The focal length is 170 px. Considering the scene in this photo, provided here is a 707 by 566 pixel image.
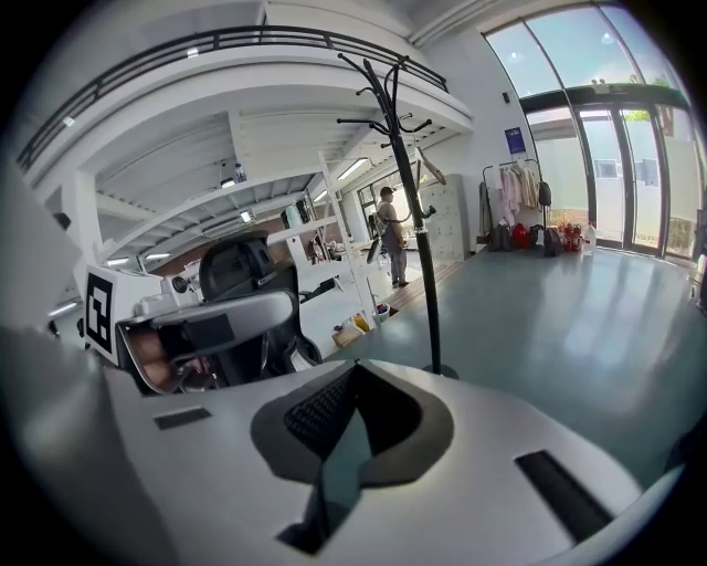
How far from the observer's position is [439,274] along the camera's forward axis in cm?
276.6

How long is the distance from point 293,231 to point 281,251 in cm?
536.0

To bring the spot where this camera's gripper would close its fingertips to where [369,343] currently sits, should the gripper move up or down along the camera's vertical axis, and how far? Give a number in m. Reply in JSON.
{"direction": "down", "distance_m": 0.565}

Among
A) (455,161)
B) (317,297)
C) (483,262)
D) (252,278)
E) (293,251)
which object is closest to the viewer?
(252,278)

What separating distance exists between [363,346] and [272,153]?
329.3 centimetres

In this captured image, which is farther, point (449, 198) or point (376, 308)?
point (449, 198)

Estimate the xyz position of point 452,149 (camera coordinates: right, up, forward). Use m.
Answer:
(2.067, 2.755, 2.698)

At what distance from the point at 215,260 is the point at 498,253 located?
370.5cm

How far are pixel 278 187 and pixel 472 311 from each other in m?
2.232

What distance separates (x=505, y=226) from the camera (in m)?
2.306

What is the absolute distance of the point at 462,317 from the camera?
1.456 metres

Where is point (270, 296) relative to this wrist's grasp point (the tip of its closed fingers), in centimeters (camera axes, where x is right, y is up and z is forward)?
(-5.3, 4.1, 0.4)

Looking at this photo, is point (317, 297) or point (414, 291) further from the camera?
point (414, 291)

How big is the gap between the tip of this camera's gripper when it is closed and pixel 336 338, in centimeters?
171.9

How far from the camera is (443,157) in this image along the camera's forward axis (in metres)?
2.943

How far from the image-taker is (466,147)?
242.6 centimetres

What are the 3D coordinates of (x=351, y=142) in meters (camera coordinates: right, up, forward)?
(-0.055, 2.601, 2.623)

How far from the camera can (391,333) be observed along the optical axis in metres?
1.603

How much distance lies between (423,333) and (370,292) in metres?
0.643

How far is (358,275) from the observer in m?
1.494

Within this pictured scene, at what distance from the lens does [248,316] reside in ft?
0.322

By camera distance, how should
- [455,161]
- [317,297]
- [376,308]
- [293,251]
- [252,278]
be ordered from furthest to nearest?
[293,251], [455,161], [317,297], [376,308], [252,278]

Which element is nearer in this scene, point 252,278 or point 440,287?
point 252,278

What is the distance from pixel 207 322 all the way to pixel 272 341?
2.271ft

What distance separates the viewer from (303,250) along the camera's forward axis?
6.137 metres

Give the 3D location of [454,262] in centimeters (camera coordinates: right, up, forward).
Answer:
(207.6, 35.9, 315.9)

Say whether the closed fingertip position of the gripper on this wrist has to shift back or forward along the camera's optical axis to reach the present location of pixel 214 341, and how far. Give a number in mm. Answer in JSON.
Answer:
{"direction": "back", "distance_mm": 23}
